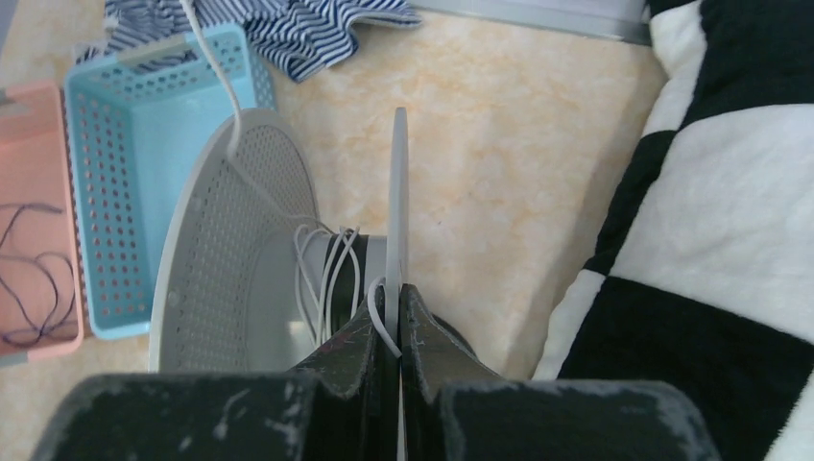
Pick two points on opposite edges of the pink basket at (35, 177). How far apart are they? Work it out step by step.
Real size ~ 29.2 cm
Opposite edges: (42, 83), (42, 357)
Size in pixels = 357 - 83 = 274 px
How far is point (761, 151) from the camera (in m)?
0.282
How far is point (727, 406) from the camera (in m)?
0.245
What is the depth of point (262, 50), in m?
0.495
